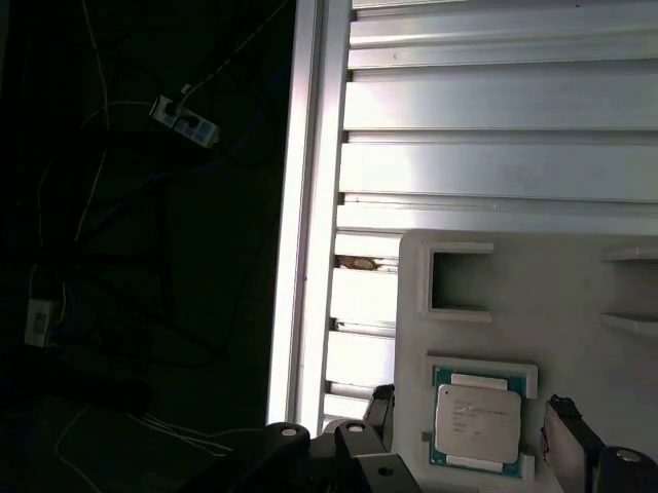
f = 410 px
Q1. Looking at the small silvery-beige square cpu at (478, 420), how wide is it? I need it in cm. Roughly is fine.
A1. about 4 cm

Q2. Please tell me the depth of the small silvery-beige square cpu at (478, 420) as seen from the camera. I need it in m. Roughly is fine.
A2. about 0.22 m

